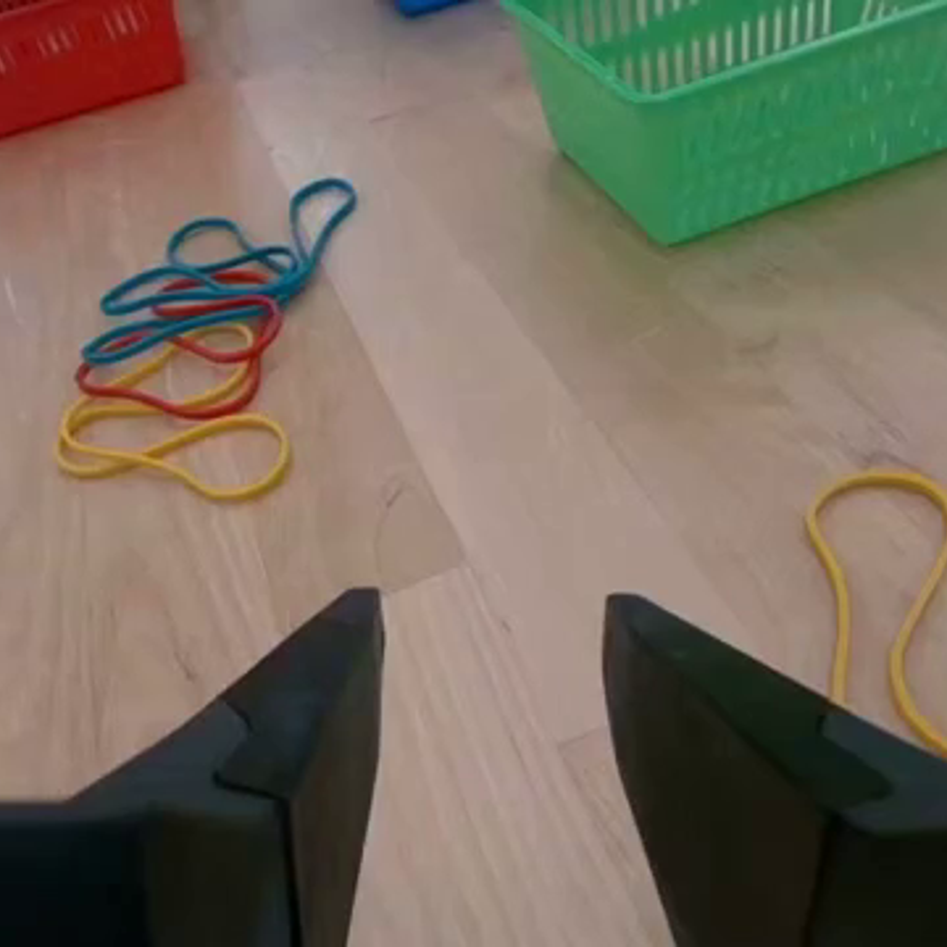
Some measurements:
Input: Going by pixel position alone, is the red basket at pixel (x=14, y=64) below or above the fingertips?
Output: above
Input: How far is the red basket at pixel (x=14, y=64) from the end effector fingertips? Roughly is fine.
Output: approx. 44 cm
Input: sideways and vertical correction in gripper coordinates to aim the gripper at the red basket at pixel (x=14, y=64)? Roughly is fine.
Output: left 21 cm, up 10 cm
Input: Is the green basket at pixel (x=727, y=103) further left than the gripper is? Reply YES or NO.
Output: NO
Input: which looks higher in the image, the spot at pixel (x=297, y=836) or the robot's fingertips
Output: the robot's fingertips
